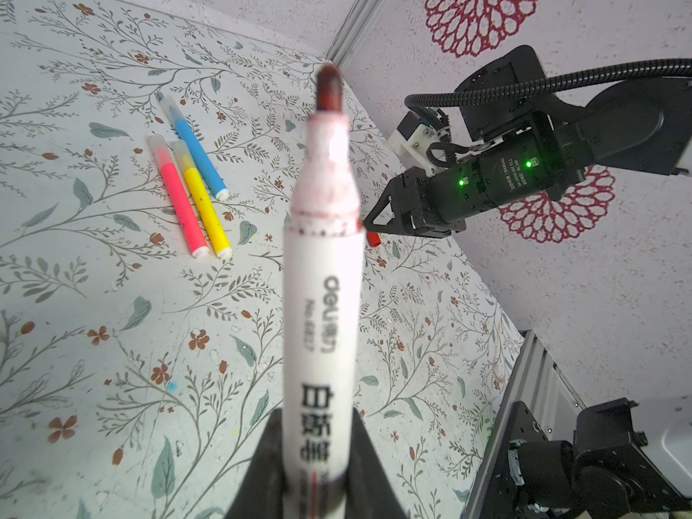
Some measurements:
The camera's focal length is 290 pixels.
Prompt: how far between pixel [141, 289] and pixel [92, 30]
In cm, please.
Response: Around 30.9 cm

Prompt: Pixel [62, 311] to pixel [193, 486], how far, in cm?
Response: Around 14.5 cm

Prompt: Compared with pixel [193, 486], is pixel [550, 298] closer to the camera? Answer yes or no.
Response: No

Prompt: Which would the camera see as farther away: pixel [92, 30] or pixel [547, 477]?
Response: Pixel [547, 477]

Prompt: How far away from the viewer does pixel [141, 289] sit, in cm?
Response: Around 22.3 cm

Prompt: What's the depth of pixel [62, 311] in this frame, in cm?
Response: Around 18.5 cm

Prompt: Is pixel [220, 104] more distant from the camera than 30 cm? Answer yes or no.
Response: Yes

